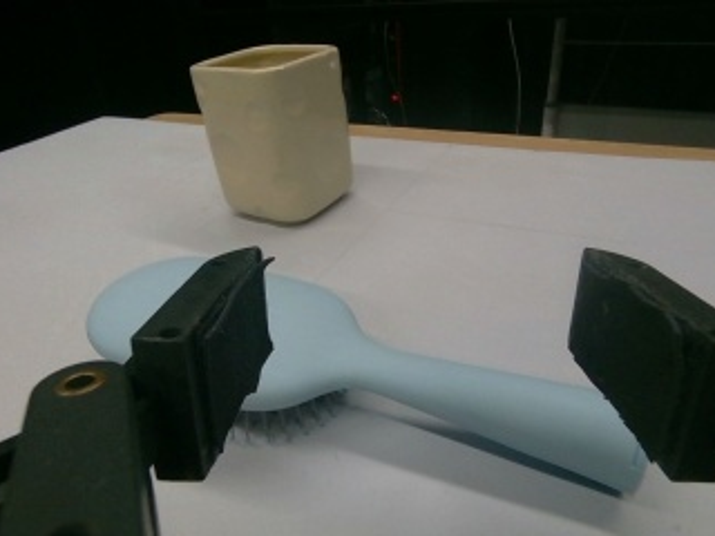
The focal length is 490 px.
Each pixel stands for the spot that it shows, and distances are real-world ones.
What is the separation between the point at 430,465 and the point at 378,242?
16.6cm

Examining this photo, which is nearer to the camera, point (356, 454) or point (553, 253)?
point (356, 454)

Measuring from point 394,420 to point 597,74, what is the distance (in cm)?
146.6

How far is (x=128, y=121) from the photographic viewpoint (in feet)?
2.112

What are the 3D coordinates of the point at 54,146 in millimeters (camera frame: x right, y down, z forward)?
(-352, -142, 580)

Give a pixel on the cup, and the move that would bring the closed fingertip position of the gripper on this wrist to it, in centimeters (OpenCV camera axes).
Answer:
(275,132), offset (-6.5, -9.1, 19.3)

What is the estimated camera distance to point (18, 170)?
0.513 m

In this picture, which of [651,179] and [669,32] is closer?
[651,179]

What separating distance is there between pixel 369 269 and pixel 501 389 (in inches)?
5.50

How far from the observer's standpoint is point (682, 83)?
125.4 cm

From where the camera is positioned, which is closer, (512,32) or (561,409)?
(561,409)

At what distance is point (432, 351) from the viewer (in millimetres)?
224

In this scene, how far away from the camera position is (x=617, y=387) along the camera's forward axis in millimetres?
83

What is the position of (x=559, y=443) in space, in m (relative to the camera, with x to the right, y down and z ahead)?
(0.065, 0.057, 0.153)

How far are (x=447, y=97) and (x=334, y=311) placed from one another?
1.581m

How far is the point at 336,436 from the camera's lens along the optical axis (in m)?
0.191

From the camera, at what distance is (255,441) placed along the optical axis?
0.194 metres

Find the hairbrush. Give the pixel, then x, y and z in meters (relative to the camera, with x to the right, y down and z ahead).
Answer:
(401, 374), at (0.016, 0.039, 0.176)

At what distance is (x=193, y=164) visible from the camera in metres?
0.483
